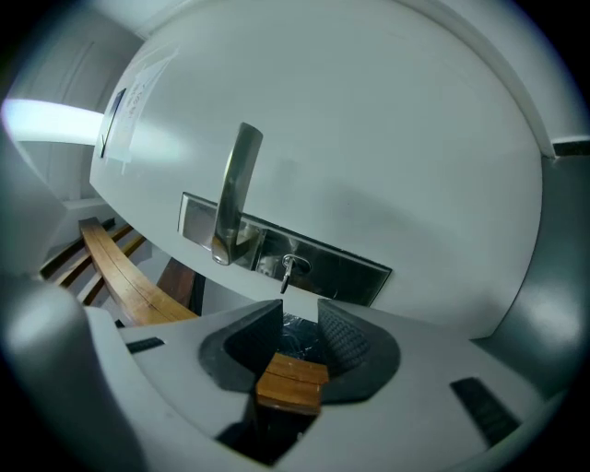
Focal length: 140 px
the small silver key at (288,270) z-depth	6 in.
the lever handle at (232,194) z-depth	4 in.
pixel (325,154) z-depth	6 in.
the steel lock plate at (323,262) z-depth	6 in.
